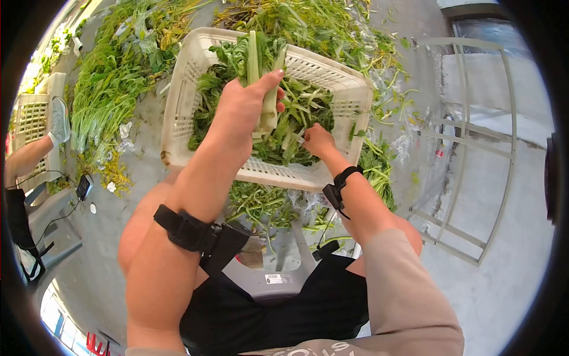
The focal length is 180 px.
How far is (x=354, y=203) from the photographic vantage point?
0.36 m

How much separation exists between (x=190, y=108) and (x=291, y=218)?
0.64m

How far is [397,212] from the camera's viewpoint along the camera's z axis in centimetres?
106.9

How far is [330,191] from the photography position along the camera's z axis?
1.476ft

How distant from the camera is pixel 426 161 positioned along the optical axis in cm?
104.4

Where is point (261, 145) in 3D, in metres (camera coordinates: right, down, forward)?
(-0.067, -0.111, 0.593)

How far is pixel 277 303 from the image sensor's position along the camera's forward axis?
0.41 metres

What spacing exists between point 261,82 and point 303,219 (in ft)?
2.53

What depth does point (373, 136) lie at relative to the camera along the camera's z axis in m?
0.85

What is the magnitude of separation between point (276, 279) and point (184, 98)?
0.56 meters

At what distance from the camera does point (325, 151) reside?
0.48 metres

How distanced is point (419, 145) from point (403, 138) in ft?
0.81

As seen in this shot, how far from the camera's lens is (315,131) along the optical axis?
0.52 metres

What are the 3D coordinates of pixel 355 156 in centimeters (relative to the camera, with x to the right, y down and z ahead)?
(21.0, -6.3, 49.1)

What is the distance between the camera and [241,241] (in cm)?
19.1

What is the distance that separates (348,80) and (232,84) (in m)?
0.41

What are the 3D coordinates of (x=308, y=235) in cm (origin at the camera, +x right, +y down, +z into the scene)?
(13.6, 29.8, 91.8)

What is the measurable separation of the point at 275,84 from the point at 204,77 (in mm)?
404
